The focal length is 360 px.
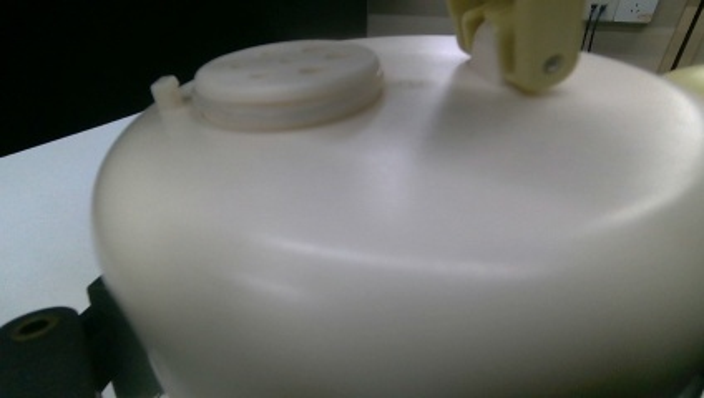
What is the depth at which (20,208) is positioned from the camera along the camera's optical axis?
241 mm

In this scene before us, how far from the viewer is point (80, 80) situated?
69.7 cm

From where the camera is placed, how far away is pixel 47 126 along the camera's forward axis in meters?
0.69

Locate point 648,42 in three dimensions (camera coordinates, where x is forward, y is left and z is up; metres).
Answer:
(1.007, -0.838, 0.445)

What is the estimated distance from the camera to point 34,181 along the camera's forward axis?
10.68 inches

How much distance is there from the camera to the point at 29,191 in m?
0.26

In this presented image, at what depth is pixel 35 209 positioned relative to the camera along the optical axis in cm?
23.9

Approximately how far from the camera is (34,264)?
0.19 m

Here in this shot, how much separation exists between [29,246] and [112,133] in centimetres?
16.7

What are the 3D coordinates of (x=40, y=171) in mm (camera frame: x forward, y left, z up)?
(285, 247, 23)

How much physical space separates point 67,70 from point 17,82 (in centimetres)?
7.8

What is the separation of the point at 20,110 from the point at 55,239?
0.66m

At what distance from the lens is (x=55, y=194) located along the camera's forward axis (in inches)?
10.00

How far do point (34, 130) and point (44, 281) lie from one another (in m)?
0.70
